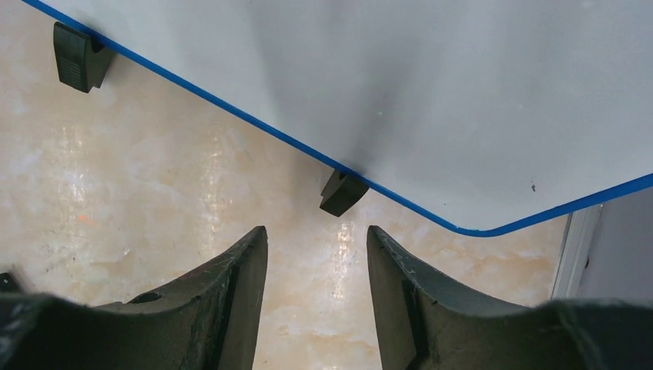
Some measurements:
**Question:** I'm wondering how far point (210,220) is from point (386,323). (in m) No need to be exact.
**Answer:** 0.14 meters

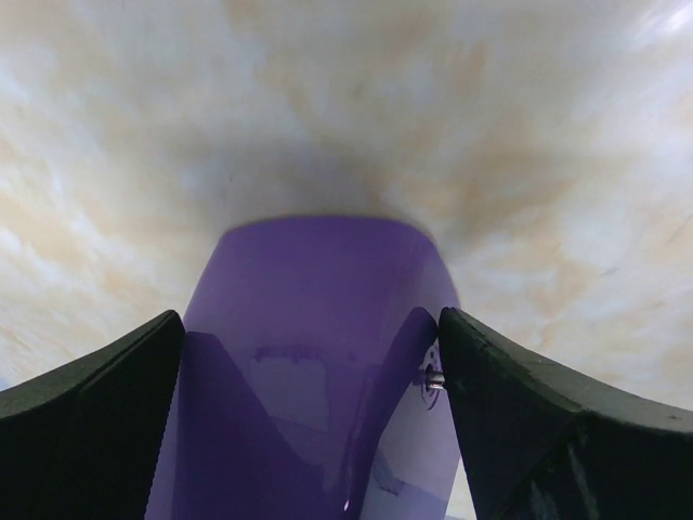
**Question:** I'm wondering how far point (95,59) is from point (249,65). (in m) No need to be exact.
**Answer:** 0.05 meters

